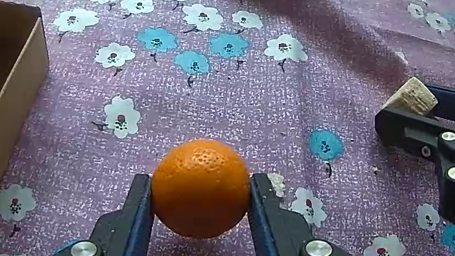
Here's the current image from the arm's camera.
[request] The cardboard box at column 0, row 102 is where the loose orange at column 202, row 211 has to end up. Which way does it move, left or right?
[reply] Left
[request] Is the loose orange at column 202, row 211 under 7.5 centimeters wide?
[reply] Yes
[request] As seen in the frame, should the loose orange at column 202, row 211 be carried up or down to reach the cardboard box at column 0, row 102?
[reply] Up
